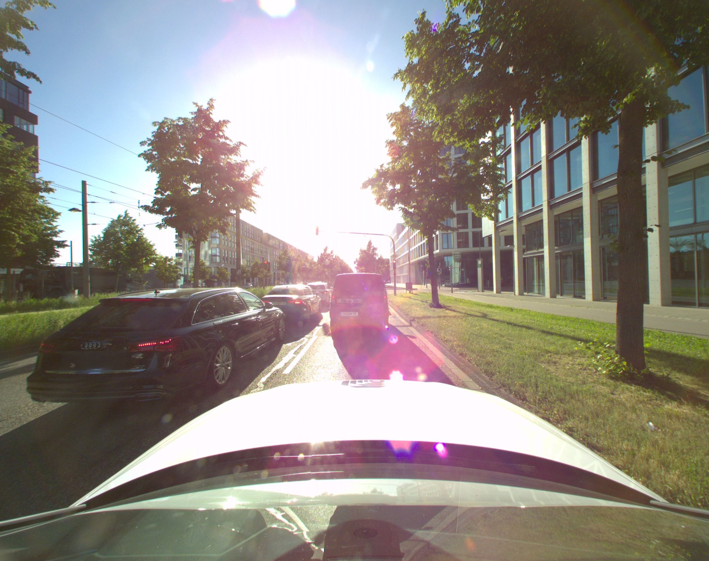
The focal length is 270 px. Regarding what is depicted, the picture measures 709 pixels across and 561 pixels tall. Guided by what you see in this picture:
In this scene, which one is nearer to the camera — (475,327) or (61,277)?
(475,327)

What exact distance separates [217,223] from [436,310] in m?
13.4

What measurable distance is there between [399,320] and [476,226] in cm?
4376

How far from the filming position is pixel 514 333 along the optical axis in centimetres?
666

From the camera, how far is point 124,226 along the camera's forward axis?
3381cm

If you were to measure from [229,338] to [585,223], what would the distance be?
843 inches

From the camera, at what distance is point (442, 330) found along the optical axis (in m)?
7.11

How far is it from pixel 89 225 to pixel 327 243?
5232 cm

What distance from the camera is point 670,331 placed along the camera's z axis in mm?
7261

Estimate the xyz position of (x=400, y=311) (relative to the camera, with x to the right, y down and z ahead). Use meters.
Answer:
(1.87, 1.47, 12.05)

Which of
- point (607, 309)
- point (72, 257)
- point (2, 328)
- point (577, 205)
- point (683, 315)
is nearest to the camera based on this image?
point (2, 328)

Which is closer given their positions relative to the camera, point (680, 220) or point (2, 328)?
point (2, 328)

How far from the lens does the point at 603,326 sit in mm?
8191

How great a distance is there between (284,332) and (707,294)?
30912mm

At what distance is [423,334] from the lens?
738 cm

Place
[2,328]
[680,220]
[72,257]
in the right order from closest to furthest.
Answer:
[2,328] < [680,220] < [72,257]

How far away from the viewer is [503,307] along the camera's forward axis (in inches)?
563

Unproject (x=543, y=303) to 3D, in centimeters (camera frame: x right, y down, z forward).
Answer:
(1143, 149, 1647)

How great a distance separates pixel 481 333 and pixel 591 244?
15.5 meters

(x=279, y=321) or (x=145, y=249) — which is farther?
(x=145, y=249)

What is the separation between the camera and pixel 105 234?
106 ft

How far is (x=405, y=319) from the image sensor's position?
10390 mm

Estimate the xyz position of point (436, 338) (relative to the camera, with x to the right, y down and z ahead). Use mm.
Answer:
(1885, 1434, 6522)
